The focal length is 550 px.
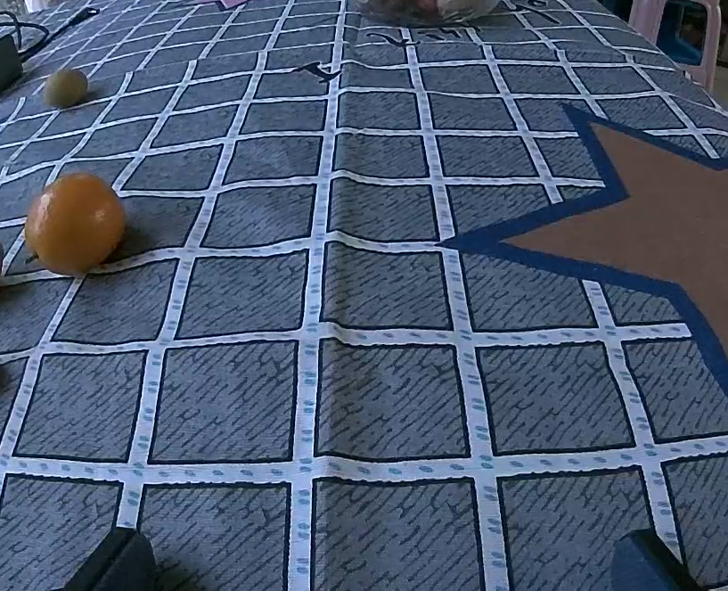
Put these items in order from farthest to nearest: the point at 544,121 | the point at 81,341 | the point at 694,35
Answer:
1. the point at 694,35
2. the point at 544,121
3. the point at 81,341

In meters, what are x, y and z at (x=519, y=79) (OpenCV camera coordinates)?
(0.080, -0.116, 0.268)

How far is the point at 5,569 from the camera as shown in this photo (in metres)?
0.102

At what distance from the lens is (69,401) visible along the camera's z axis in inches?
5.36

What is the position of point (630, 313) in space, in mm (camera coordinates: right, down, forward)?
(79, 3, 151)

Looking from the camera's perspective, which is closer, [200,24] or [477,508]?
[477,508]

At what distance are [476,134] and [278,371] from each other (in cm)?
14.3

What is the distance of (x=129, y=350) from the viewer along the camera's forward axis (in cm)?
14.8

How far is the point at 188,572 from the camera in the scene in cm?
10.4

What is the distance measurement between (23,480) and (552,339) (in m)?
0.149

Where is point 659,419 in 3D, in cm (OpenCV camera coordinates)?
(7.7, 3.0, 12.5)

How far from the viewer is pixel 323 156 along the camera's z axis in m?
0.215

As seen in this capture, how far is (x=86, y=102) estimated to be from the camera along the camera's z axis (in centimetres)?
28.8

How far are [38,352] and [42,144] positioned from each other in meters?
0.162

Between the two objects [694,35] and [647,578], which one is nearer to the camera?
[647,578]

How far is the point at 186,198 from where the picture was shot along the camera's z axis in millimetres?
201

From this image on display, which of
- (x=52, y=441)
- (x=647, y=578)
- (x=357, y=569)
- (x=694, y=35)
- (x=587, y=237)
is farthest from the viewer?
(x=694, y=35)

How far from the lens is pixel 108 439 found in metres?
0.128

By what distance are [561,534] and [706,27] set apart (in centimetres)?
179.4

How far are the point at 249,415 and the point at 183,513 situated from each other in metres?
0.029

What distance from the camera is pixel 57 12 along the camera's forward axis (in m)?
0.507

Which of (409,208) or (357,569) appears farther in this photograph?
(409,208)

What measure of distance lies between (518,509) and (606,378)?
46mm
